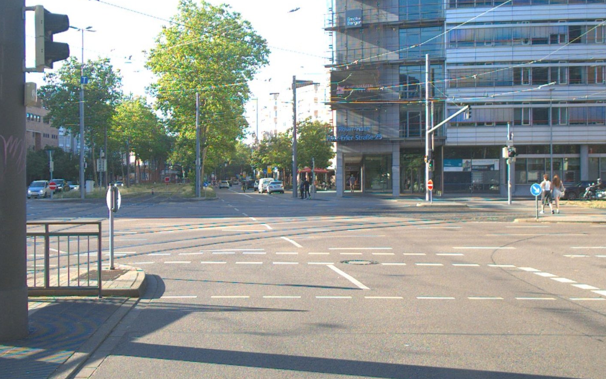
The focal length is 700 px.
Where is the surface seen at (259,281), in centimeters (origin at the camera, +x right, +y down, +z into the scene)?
(-68, 137, 1091)

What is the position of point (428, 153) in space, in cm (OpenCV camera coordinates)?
(1038, -284, 5844)

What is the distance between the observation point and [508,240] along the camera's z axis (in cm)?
1846

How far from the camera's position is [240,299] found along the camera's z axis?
921 centimetres

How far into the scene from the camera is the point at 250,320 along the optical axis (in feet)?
25.5

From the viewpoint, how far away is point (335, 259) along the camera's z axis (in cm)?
1413

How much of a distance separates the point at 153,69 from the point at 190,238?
5861cm

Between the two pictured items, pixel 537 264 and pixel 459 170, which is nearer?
pixel 537 264

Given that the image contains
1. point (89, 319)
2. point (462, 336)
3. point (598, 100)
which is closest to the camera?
point (462, 336)

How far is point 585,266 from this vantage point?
13481 mm

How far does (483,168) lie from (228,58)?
86.0 feet

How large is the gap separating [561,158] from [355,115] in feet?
59.2

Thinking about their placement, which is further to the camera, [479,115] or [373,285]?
[479,115]

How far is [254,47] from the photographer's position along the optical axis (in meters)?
72.2

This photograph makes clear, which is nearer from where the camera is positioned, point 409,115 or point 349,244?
point 349,244

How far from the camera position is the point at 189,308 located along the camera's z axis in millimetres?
8533

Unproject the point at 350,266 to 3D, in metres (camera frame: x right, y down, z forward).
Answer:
(0.88, 1.35, 12.97)

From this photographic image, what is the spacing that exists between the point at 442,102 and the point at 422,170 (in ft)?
26.8

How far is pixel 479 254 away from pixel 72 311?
9.75 meters

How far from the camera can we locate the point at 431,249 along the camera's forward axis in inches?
635

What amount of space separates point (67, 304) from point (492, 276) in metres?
6.98

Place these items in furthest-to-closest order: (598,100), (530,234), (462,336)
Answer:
(598,100) → (530,234) → (462,336)

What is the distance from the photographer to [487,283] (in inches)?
436
